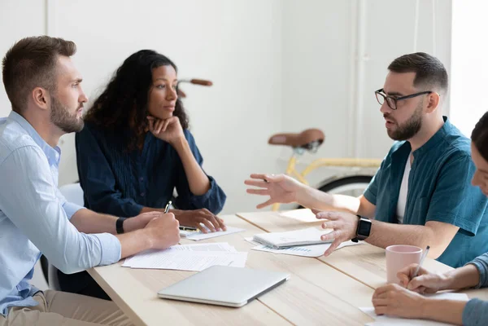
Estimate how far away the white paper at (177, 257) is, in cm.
169.5
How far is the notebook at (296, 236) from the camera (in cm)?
188.7
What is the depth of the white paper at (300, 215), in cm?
232.4
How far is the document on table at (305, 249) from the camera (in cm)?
179.1
